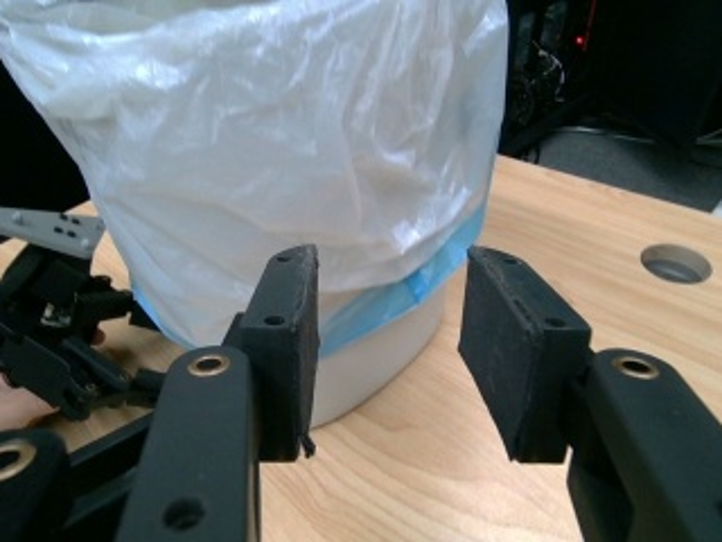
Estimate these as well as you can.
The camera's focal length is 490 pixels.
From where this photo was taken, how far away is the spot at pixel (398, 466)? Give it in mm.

288 mm

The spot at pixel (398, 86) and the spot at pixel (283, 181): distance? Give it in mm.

56 mm

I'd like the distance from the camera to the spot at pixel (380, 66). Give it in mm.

170 mm

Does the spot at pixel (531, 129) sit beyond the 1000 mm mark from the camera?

yes

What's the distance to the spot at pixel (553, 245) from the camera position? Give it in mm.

424 mm

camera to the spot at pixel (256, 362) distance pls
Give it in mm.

75 mm

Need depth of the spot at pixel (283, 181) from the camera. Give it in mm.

169 mm

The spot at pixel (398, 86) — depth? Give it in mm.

180 mm

